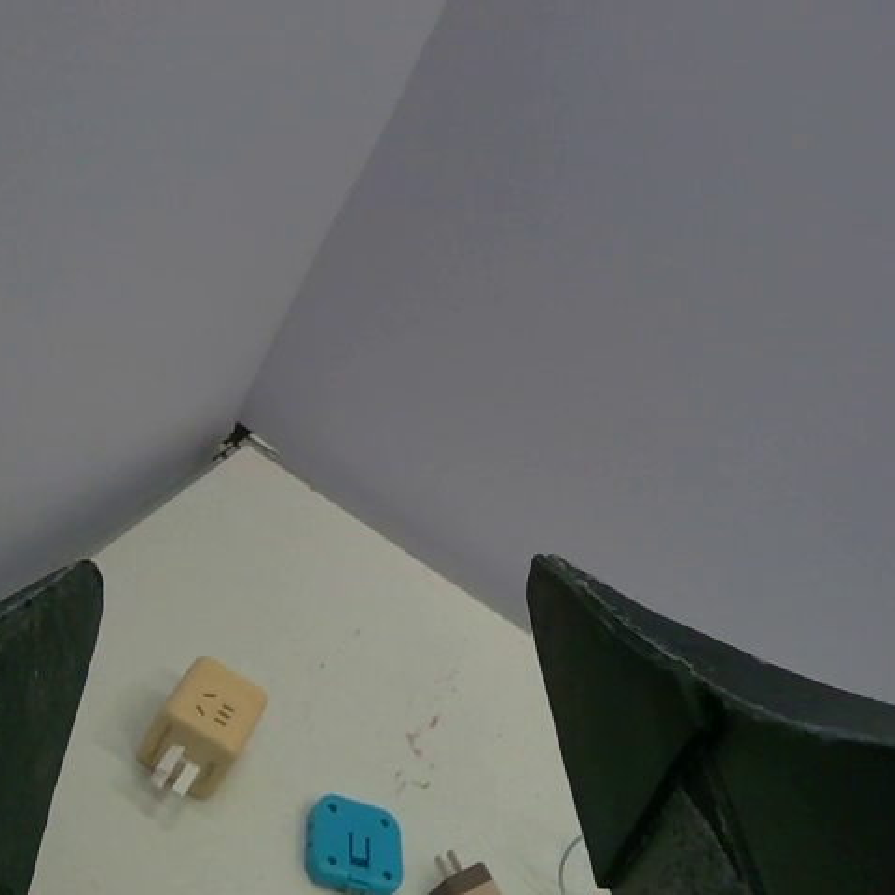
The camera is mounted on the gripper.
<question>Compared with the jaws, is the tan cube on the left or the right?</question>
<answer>Left</answer>
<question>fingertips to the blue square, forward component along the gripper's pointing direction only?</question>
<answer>~42 mm</answer>
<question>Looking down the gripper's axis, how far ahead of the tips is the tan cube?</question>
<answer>~91 mm</answer>
